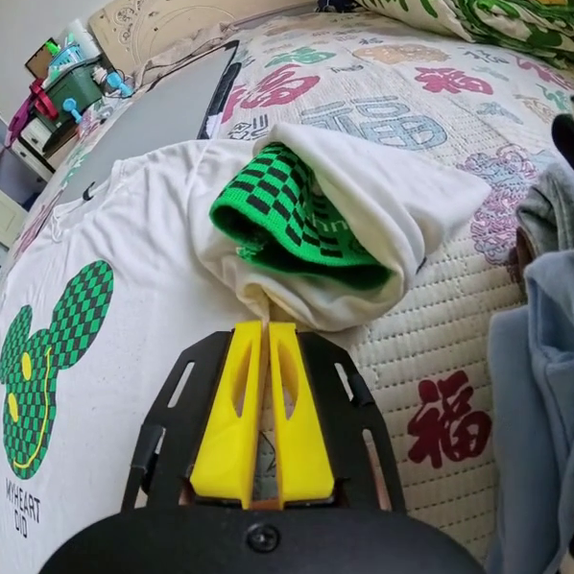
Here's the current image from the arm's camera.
> How far does point (65, 452) lie from the point of view of this shot in cm? No need to be exact.
Roughly 23 centimeters
> what's the gap in depth from point (495, 466) to point (202, 143)
Report lengths in cm. No need to be exact.
Roughly 37 centimeters
> Straight-line distance, point (65, 452) to point (444, 449) in cm? No need to be exact.
Roughly 43 centimeters
> At what distance from the camera does point (456, 376) appear in cm? No need to be exact.
Roughly 19 centimeters
> Identify whichever of point (444, 449) and point (473, 263) lies farther from the camera.
Point (473, 263)
> Along the viewing direction, how far away is point (51, 486) in cm? No need to be exact.
Roughly 21 centimeters
> Say how far point (495, 466) is from point (202, 143). Report lengths in cm. No need to be exact.
Roughly 66 centimeters
